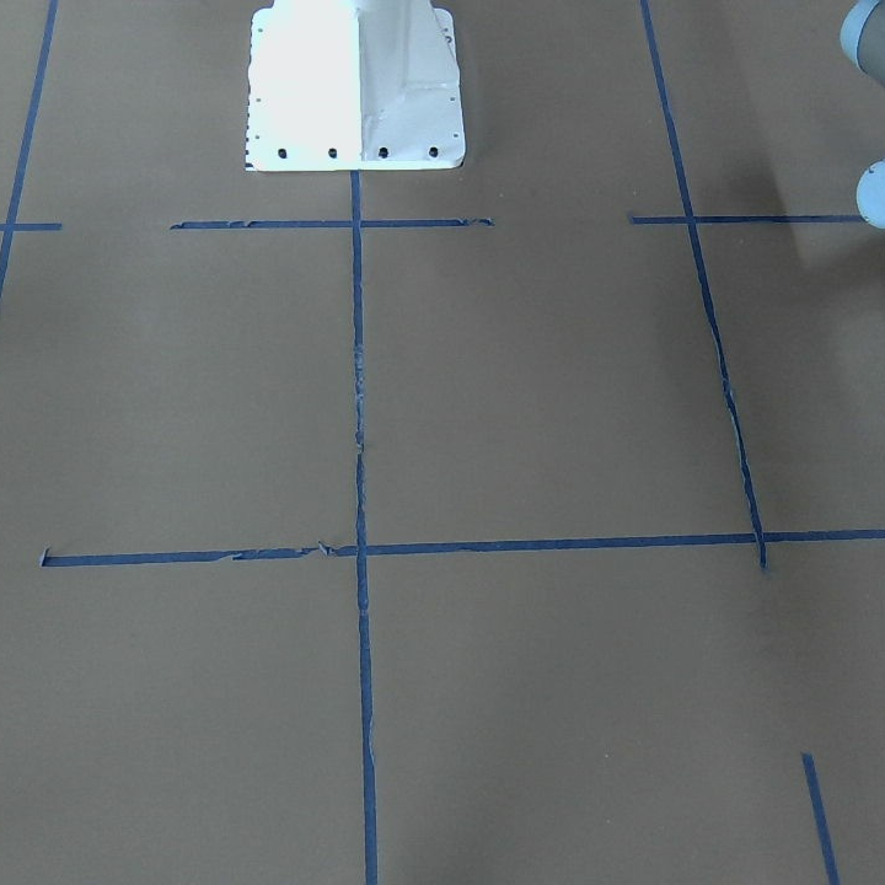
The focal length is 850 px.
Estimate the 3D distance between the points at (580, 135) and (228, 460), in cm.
59.7
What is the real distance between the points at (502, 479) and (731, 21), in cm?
76.2
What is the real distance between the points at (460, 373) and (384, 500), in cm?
16.8
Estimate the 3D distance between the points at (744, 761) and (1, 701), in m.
0.67
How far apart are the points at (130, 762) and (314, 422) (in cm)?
36.4
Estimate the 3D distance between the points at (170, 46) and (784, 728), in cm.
106.1
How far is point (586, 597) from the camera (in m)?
0.82
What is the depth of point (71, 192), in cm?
99.6
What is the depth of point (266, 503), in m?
0.85
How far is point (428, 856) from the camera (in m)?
0.73
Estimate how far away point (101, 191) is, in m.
1.00
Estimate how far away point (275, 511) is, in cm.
84.7
